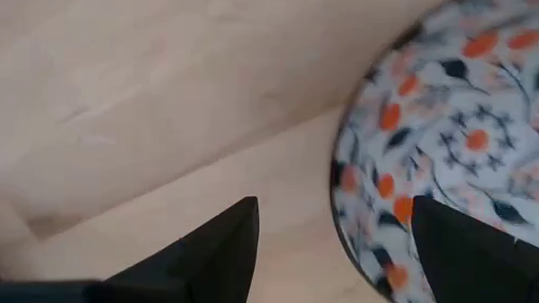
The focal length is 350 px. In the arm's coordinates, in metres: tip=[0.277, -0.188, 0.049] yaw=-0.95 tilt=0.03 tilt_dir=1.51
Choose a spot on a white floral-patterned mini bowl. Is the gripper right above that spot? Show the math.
White floral-patterned mini bowl: pixel (508, 131)
Where the gripper would land: (338, 209)
Gap right in the image ≈ 0.073 m
Gap up in the image ≈ 0.016 m
Image right, in the arm's axes = (cos(yaw), sin(yaw)) = (cos(-0.95), sin(-0.95)) = (0.582, -0.813)
Image up, in the arm's axes = (-sin(yaw), cos(yaw)) = (0.813, 0.582)
Move = gap right × image right + gap up × image up = 0.073 × (0.582, -0.813) + 0.016 × (0.813, 0.582) = (0.055, -0.050) m
Goal = tip + move = (0.277, -0.188) + (0.055, -0.050) = (0.332, -0.238) m
Length of the move = √(0.055² + (-0.050)²) = 0.074 m
Lined up (within 0.02 m)? 0.074 ≥ 0.02, so no
